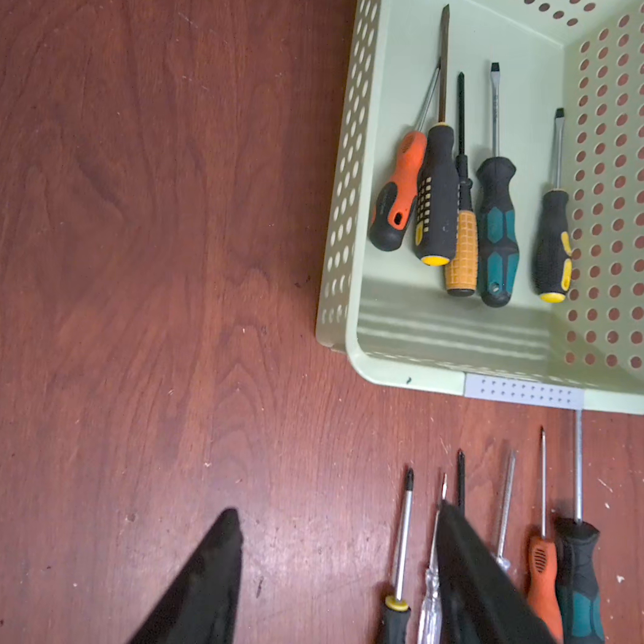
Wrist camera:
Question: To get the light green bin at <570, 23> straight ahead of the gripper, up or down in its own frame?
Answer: Up.

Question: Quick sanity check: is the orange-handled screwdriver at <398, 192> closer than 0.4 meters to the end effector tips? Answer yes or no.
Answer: Yes.

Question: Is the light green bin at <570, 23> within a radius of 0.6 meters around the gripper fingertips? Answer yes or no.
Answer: Yes.

